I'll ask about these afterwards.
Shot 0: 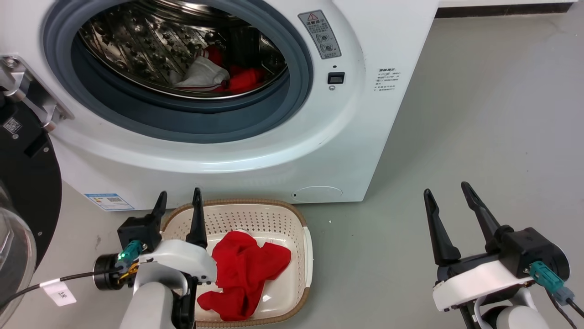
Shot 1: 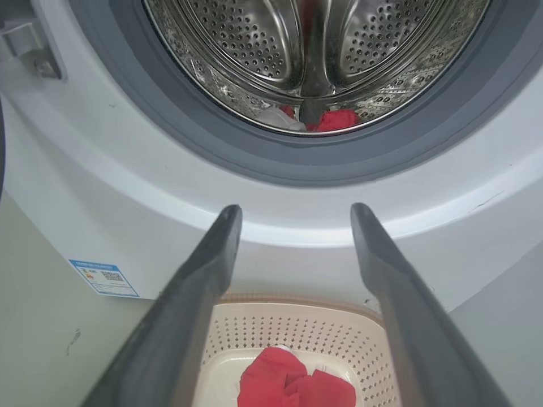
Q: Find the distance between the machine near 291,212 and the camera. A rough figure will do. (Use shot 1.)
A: 321 mm
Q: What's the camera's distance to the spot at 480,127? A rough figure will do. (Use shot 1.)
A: 218 mm
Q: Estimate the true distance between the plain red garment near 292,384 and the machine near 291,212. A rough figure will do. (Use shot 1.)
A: 240 mm
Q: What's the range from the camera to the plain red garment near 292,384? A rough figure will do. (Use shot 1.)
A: 376 mm
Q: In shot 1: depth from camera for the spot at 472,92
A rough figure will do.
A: 202 mm
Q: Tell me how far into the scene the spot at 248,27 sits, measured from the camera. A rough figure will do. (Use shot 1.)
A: 539 mm
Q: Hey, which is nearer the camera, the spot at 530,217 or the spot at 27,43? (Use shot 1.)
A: The spot at 27,43
